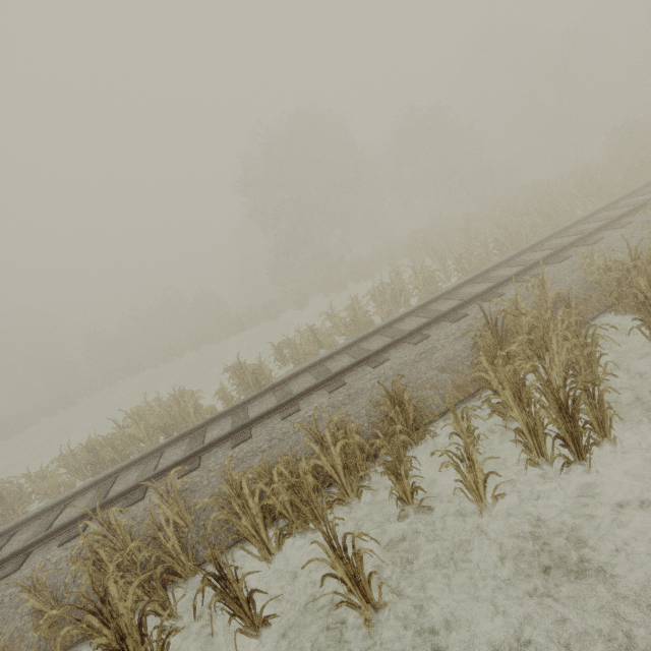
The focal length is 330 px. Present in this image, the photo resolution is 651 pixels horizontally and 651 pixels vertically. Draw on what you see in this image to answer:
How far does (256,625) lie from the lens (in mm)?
3994

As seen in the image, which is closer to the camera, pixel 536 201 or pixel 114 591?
pixel 114 591

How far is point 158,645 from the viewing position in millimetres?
4066

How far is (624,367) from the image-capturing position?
19.3 feet

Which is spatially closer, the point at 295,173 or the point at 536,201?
the point at 536,201

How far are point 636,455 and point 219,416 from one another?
8.45 metres

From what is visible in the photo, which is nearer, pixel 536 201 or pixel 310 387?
pixel 310 387

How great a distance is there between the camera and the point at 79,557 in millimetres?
4602

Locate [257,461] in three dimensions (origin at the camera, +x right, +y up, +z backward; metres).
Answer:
(-1.35, -2.71, -6.50)

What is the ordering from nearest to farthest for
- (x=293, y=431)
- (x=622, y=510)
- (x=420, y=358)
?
(x=622, y=510)
(x=293, y=431)
(x=420, y=358)

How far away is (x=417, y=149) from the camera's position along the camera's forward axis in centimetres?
3050

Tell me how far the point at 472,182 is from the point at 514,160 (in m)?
13.4

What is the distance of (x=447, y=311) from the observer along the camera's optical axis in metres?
8.69

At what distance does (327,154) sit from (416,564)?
33109 mm

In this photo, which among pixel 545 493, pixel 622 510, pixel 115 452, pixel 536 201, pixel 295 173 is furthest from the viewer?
pixel 295 173

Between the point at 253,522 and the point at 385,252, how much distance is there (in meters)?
24.2

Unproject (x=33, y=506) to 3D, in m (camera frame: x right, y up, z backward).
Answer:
(-10.42, -6.43, -11.59)

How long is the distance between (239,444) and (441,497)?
4.24m

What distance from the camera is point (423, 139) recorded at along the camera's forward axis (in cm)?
2920

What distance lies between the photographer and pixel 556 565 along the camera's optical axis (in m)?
3.60

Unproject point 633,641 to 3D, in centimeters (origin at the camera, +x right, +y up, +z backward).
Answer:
(269, -277, -285)
